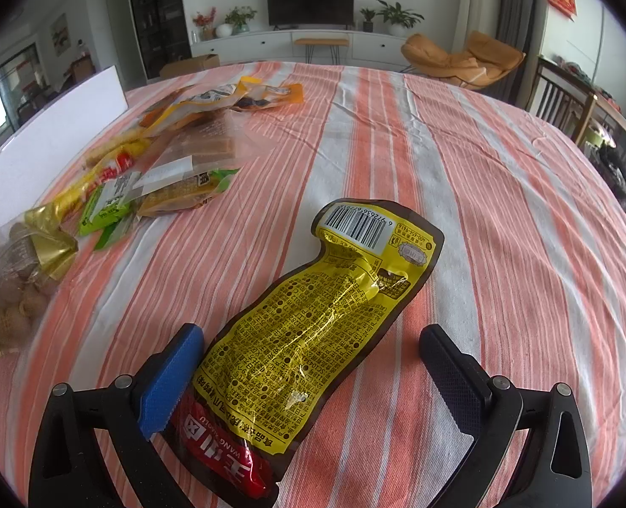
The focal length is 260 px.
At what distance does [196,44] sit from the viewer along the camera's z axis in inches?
77.77

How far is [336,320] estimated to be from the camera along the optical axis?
106mm

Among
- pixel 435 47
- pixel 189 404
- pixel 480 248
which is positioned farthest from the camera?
pixel 435 47

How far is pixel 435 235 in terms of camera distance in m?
0.12

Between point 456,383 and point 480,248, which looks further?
point 480,248

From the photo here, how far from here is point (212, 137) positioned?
6.77 inches

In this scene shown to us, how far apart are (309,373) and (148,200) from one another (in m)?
0.14

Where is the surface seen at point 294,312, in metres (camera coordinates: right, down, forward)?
(-0.008, 0.024, 0.105)

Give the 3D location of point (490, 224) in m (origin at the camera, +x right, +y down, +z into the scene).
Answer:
(0.124, -0.020, 0.151)

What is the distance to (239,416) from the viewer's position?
0.08 metres

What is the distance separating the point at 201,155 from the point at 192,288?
0.310 ft

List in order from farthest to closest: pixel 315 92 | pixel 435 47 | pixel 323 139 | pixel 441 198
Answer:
pixel 435 47
pixel 315 92
pixel 323 139
pixel 441 198

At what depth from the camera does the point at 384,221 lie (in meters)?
0.12

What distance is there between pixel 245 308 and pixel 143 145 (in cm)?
19.1

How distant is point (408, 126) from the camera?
0.766 ft

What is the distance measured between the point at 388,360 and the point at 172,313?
0.11 metres

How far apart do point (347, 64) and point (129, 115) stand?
242.3cm

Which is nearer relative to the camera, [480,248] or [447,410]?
[447,410]

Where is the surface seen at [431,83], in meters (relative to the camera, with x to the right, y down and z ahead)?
(0.212, -0.301, 0.354)

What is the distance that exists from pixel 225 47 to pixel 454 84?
229.4cm

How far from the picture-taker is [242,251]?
5.64 inches

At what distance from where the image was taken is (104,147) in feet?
0.67

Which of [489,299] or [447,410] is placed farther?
[489,299]
